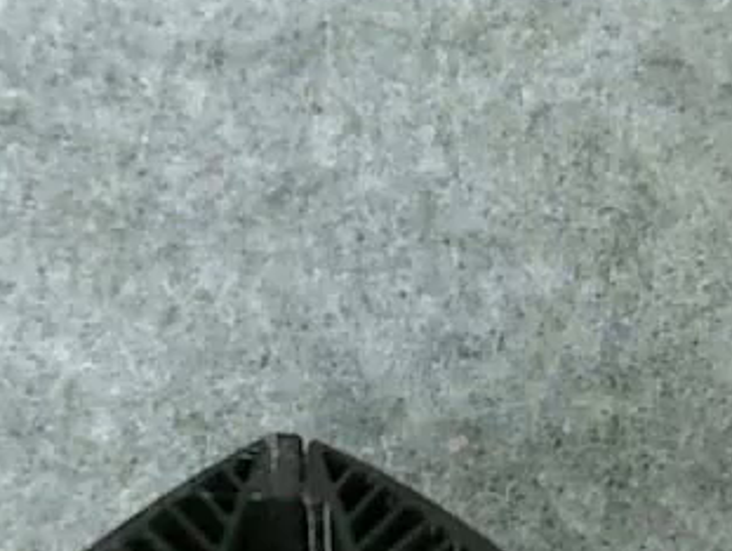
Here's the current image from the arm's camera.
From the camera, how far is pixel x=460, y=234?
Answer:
About 0.153 m.
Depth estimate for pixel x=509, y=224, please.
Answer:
I'd say 0.153 m.
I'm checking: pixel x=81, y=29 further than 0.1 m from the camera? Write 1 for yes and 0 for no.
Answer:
1
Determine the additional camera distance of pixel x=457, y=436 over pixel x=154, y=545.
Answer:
That's about 0.044 m.
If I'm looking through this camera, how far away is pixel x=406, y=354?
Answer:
That's 0.151 m.
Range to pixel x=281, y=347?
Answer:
That's 0.151 m.
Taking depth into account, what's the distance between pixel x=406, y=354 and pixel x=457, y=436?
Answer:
It's about 0.014 m.
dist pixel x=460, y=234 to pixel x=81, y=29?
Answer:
That's roughly 0.062 m.
